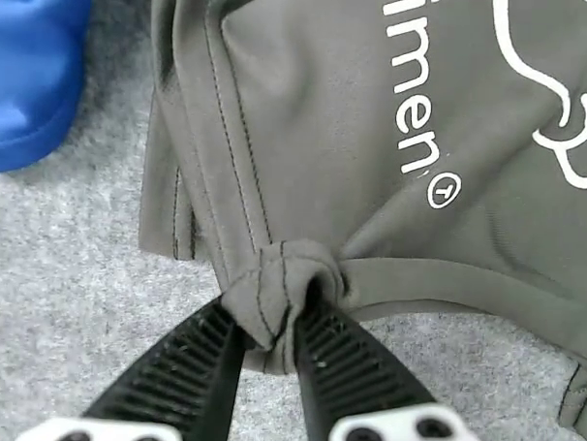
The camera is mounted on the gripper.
Input: What is the distance between the point at column 359, row 344 and the blue garment at column 27, row 79, measured point to point? Tell me briefly.
Output: Straight line: 11.7 centimeters.
Input: At what distance from the camera does the blue garment at column 27, row 79 appear? Tell me briefly.
Output: The depth is 12.5 centimeters.
Input: Which is farther out, the point at column 239, row 248 or the point at column 359, row 344? Tell me briefly.
Output: The point at column 239, row 248 is the more distant one.
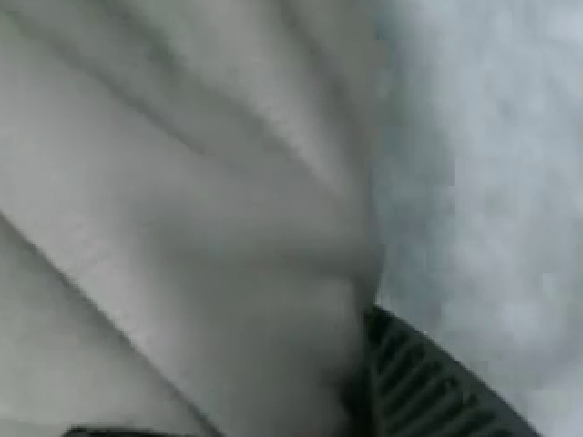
Input: What is the distance between the soft olive-grey shirt at column 61, row 142 and the point at column 128, row 141, measured point to point? Tell me briefly.
Output: Straight line: 0.8 centimeters.
Input: At what distance from the camera does the soft olive-grey shirt at column 61, row 142 appear? Tell me briefly.
Output: The depth is 10.0 centimeters.
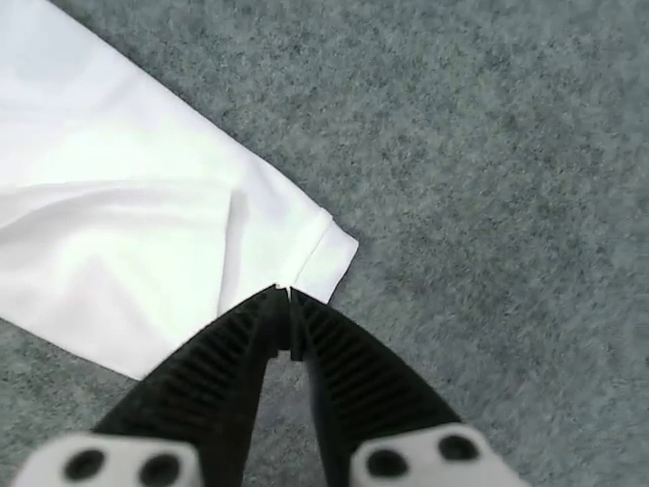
Input: What is the distance between the white shirt at column 153, row 203 and the point at column 304, row 130, measured point to point? Tell me briefly.
Output: Straight line: 7.9 centimeters.
Input: At what distance from the camera does the white shirt at column 153, row 203 appear? Tell me briefly.
Output: The depth is 21.5 centimeters.
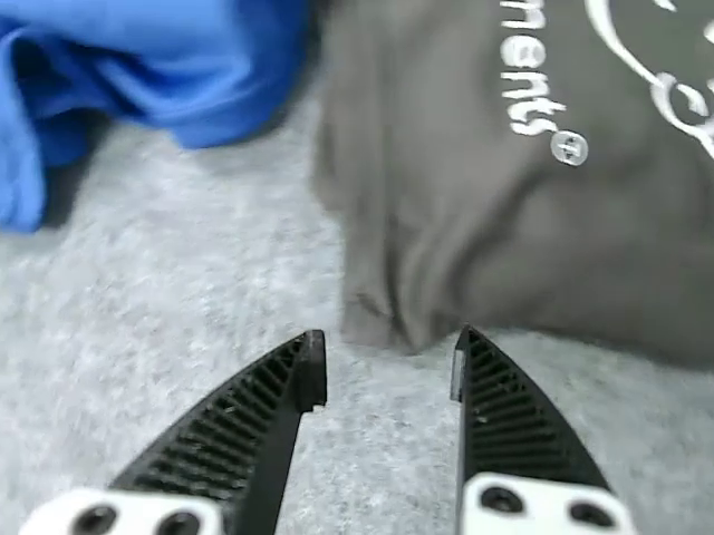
Input: What is the distance between the blue shirt at column 133, row 67 and the point at column 438, row 159, measured point to point? Tell me briefly.
Output: Straight line: 12.9 centimeters.
Input: At what distance from the camera does the blue shirt at column 133, row 67 appear? Tell me briefly.
Output: The depth is 20.6 centimeters.
